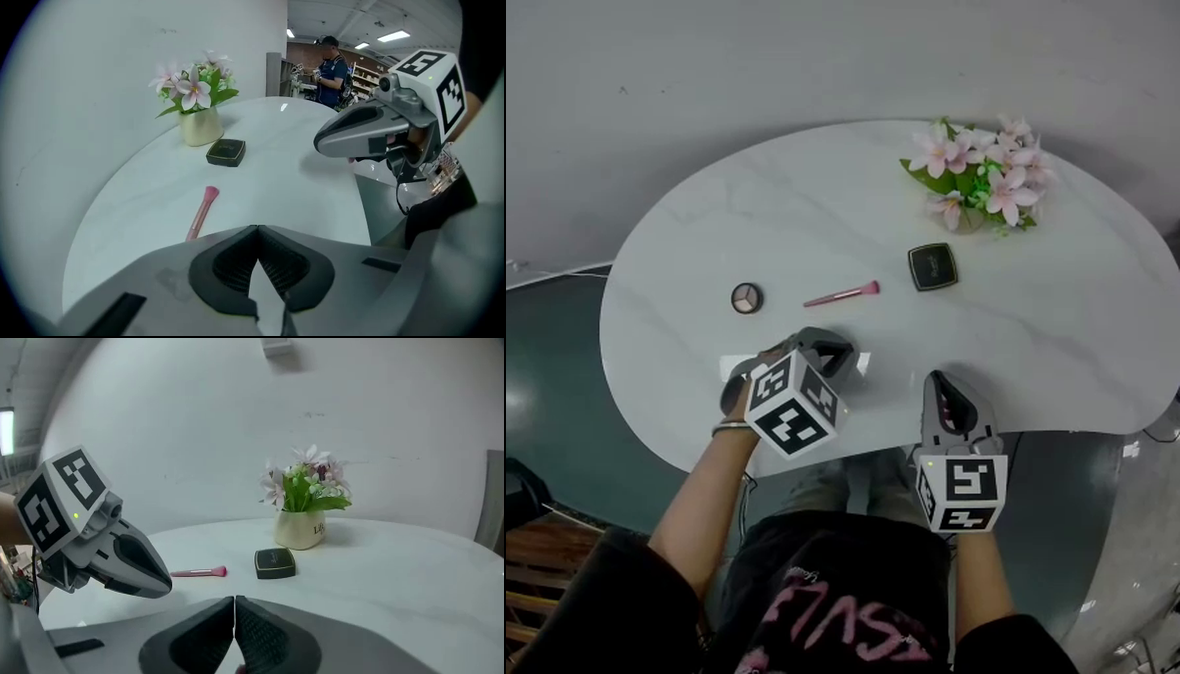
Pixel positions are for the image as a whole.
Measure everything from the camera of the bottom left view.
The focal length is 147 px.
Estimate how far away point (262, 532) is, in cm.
39.9
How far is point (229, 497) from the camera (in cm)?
51.9
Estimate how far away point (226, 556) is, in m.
0.308
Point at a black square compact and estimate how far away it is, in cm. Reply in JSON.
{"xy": [274, 563], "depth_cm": 22.7}
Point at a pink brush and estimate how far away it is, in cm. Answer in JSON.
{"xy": [200, 573], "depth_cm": 26.0}
